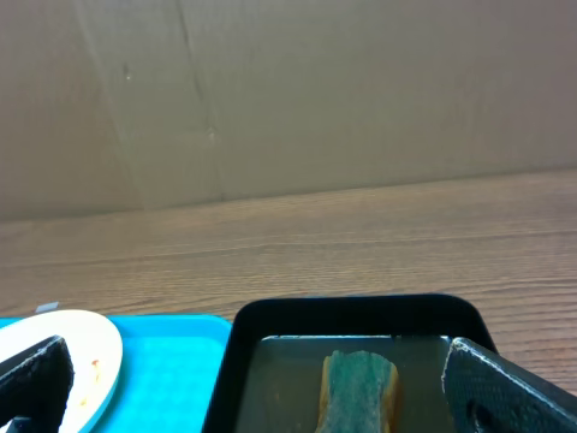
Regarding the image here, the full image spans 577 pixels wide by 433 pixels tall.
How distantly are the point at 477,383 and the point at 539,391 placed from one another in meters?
0.015

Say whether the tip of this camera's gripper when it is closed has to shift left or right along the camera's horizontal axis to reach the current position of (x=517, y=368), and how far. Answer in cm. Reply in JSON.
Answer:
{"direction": "right", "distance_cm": 5.2}

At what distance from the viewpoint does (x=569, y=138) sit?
57.3 cm

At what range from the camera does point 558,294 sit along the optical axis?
1.204 ft

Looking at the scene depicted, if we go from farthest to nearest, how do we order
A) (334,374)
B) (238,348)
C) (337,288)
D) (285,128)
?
(285,128)
(337,288)
(238,348)
(334,374)

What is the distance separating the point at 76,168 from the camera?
64.4cm

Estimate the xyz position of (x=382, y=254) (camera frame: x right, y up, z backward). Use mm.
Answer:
(107, -43, -456)

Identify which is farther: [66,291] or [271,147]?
[271,147]

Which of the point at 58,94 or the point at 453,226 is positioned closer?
the point at 453,226

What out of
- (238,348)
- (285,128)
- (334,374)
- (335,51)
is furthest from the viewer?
(285,128)

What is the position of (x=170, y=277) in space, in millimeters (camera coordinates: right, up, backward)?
(-146, -74, -468)

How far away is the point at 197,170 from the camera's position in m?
0.631

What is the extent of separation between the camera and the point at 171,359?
343 millimetres

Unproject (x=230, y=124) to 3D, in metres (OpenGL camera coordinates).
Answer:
(-0.090, 0.140, -0.590)

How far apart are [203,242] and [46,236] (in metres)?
0.302

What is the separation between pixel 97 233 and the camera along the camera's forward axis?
605 mm

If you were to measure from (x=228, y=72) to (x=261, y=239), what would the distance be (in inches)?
9.61

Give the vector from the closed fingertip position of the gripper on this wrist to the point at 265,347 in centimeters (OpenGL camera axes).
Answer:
(-1.3, -8.0, -24.7)

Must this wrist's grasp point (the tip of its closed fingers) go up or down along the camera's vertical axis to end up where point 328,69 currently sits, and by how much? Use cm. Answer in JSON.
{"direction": "up", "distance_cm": 23.8}

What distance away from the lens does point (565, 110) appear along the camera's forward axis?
1.819ft

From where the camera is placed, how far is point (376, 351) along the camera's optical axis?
32.4cm

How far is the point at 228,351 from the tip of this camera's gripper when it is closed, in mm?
221

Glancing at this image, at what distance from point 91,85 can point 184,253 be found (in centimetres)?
30.1

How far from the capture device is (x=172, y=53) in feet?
1.776

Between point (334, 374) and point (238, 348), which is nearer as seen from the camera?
point (334, 374)

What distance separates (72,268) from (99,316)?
0.628 ft

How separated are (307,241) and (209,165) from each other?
0.736 feet
